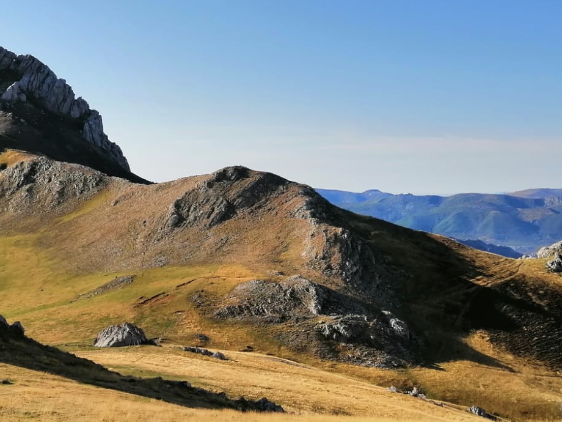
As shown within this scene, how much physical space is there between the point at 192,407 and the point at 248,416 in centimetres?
431

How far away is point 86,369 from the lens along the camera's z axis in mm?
44972

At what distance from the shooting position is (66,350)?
212 feet

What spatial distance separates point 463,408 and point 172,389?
36648mm

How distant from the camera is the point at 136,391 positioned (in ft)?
136

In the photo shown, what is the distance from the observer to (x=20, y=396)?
3188cm

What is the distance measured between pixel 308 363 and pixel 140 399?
141ft

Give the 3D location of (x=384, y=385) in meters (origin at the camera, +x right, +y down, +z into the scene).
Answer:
(12.20, 20.90, 74.15)

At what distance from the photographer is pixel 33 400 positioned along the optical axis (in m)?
31.4

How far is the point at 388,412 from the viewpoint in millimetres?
48713

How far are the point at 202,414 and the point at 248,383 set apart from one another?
680 inches

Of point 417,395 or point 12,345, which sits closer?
point 12,345

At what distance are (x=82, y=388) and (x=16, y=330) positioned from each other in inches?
558

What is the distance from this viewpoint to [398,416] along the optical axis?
47861mm

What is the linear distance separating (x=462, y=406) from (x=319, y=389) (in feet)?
78.4

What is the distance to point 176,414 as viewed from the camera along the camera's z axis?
3384 cm

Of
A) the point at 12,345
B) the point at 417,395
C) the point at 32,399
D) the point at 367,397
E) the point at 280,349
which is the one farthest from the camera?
the point at 280,349

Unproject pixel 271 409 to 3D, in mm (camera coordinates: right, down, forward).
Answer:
(-820, 14269, 43768)

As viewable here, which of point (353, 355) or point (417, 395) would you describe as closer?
point (417, 395)

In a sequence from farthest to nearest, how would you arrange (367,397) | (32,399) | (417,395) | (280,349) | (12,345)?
1. (280,349)
2. (417,395)
3. (367,397)
4. (12,345)
5. (32,399)

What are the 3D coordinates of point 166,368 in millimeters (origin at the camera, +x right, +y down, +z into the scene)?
(-10720, 14526, 54945)

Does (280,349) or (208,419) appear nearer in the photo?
(208,419)

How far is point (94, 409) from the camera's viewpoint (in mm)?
31491
